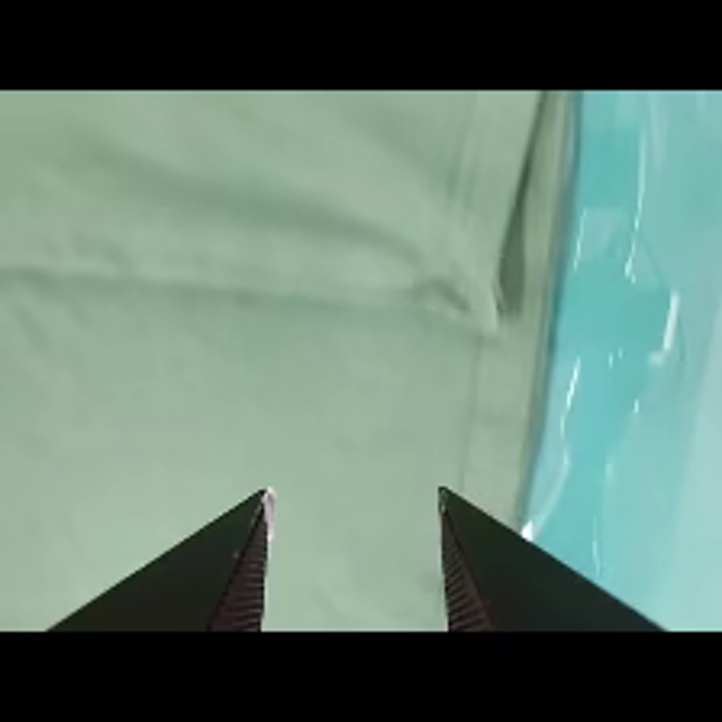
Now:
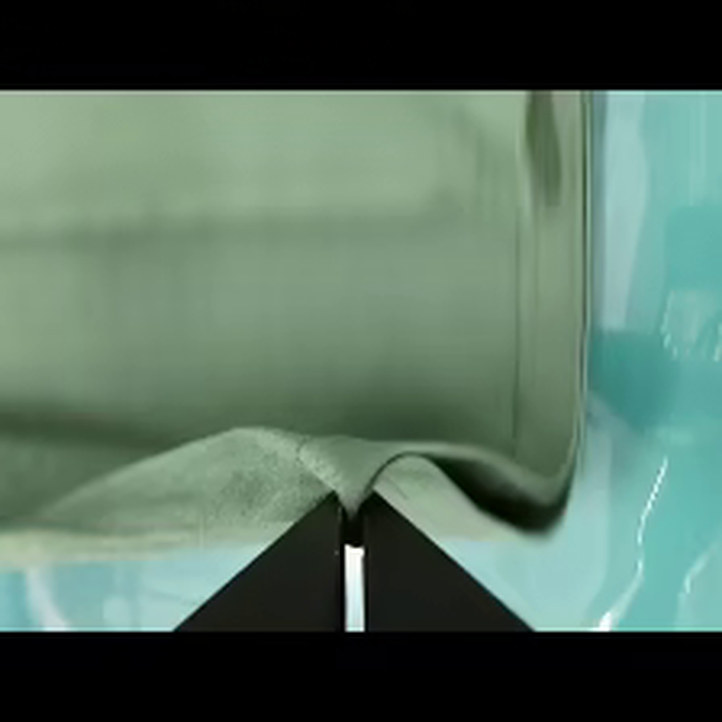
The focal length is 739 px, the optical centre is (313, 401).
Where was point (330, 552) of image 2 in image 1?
on the gripper
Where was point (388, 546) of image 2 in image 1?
on the gripper
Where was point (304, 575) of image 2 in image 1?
on the gripper
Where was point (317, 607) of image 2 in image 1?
on the gripper
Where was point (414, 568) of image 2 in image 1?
on the gripper
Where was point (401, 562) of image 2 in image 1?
on the gripper
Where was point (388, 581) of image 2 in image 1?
on the gripper
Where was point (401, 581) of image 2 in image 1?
on the gripper
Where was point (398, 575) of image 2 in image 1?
on the gripper
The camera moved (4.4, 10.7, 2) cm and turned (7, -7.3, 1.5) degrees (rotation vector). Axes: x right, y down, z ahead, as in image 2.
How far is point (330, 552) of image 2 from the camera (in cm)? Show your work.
Same point in image 1: it moves with the camera, so can't triangulate
Depth: about 13.1 cm
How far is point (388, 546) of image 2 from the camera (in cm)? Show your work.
Same point in image 1: it moves with the camera, so can't triangulate
Depth: about 13.7 cm
